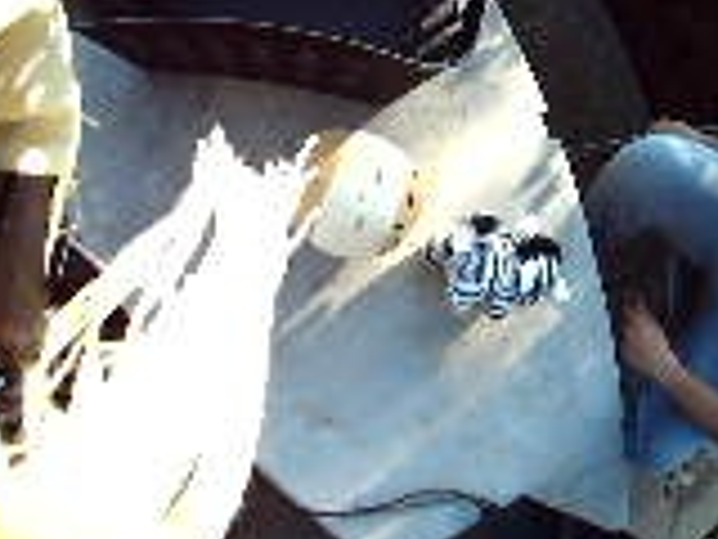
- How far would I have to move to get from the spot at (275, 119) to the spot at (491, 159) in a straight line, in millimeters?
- I get 263 mm.
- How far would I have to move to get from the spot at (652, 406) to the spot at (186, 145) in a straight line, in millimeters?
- I get 947 mm.
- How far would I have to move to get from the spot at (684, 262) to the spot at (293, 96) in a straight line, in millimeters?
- I get 830 mm.
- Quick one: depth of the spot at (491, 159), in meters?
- Somewhere near 0.401 m.
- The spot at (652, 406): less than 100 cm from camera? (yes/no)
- yes
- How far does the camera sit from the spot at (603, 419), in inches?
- I'd say 20.5 in.
